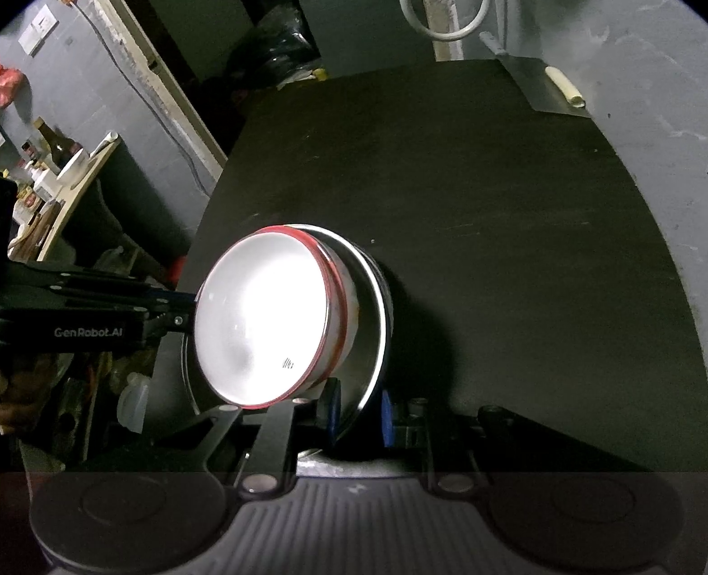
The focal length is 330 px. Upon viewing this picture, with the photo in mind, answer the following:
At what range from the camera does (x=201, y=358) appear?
0.485ft

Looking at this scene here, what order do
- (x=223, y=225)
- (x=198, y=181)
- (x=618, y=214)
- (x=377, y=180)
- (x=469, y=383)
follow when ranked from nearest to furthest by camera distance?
(x=469, y=383), (x=618, y=214), (x=377, y=180), (x=223, y=225), (x=198, y=181)

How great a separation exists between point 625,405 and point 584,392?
0.118 ft

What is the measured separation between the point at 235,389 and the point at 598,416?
21.6 centimetres

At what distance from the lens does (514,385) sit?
0.194m

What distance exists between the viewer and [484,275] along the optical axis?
0.239 m

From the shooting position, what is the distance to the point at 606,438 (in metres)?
0.155

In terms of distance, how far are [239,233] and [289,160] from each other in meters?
0.113

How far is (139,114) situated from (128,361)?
2.692ft

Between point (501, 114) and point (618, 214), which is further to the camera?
point (501, 114)

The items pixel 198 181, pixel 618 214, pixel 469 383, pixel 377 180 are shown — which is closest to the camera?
pixel 469 383

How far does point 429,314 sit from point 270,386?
0.140 metres

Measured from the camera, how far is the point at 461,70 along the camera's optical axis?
0.405 metres

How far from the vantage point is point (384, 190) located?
0.311 m

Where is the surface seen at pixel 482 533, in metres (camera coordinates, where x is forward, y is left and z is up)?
(0.037, -0.019, -0.036)

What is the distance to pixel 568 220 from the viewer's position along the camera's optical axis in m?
0.241

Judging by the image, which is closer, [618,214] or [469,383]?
[469,383]

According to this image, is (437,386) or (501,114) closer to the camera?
(437,386)

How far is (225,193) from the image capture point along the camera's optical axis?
0.387m

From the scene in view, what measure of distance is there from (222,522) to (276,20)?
194.2cm

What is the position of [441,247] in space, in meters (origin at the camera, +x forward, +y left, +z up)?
(0.261, -0.070, 0.032)

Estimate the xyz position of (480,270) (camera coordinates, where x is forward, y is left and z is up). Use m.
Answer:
(0.242, -0.095, 0.014)

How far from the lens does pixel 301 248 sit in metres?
0.149
